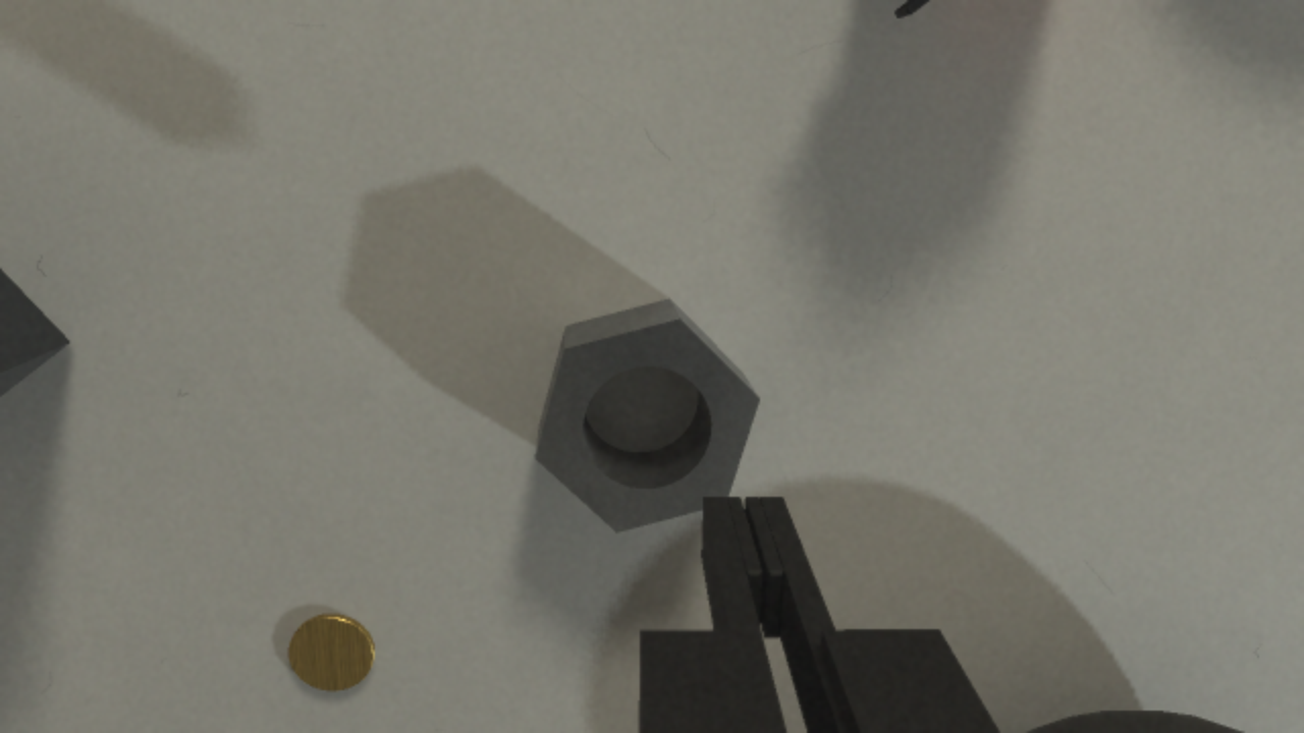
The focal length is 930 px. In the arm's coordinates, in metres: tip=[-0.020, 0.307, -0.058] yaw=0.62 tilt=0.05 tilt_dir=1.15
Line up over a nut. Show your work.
Nut: pixel (665, 469)
Where the gripper would land: (716, 463)
Offset right in the picture ≈ -0.009 m
Offset up in the picture ≈ -0.004 m
Picture right, in the arm's axes = (cos(yaw), sin(yaw)) = (cos(0.62), sin(0.62)) = (0.814, 0.581)
Picture up, in the arm's axes = (-sin(yaw), cos(yaw)) = (-0.581, 0.814)
Move = offset right * picture right + offset up * picture up = -0.009 * (0.814, 0.581) + (-0.004) * (-0.581, 0.814) = (-0.005, -0.008) m
New position = tip + move = (-0.020, 0.307) + (-0.005, -0.008) = (-0.025, 0.299) m
Distance to move = sqrt((-0.005)^2 + (-0.008)^2) = 0.009 m
Lined up to begin with (within 0.02 m)? 0.009 < 0.02, so yes
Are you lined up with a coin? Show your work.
Coin: pixel (331, 652)
Where the gripper would land: (716, 463)
Offset right in the picture ≈ -0.081 m
Offset up in the picture ≈ -0.050 m
Picture right, in the arm's axes = (cos(yaw), sin(yaw)) = (cos(0.62), sin(0.62)) = (0.814, 0.581)
Picture up, in the arm's axes = (-sin(yaw), cos(yaw)) = (-0.581, 0.814)
Move = offset right * picture right + offset up * picture up = -0.081 * (0.814, 0.581) + (-0.050) * (-0.581, 0.814) = (-0.037, -0.088) m
New position = tip + move = (-0.020, 0.307) + (-0.037, -0.088) = (-0.057, 0.219) m
Distance to move = sqrt((-0.037)^2 + (-0.088)^2) = 0.095 m
Lined up (within 0.02 m)? 0.095 >= 0.02, so no
